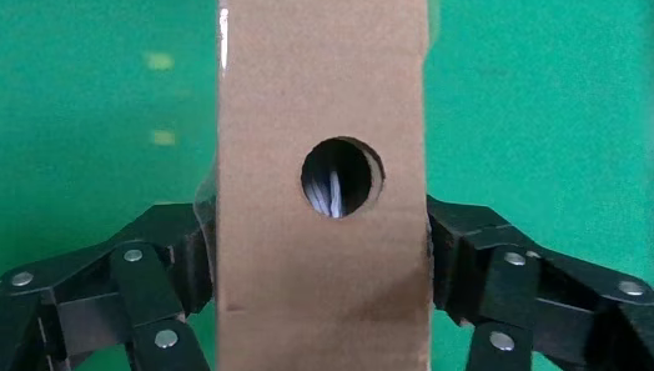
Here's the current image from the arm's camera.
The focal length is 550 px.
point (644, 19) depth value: 48.0 centimetres.
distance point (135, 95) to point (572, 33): 35.5 centimetres.
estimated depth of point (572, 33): 45.9 centimetres.
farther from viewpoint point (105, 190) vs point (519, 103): Point (519, 103).
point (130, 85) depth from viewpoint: 39.2 centimetres.
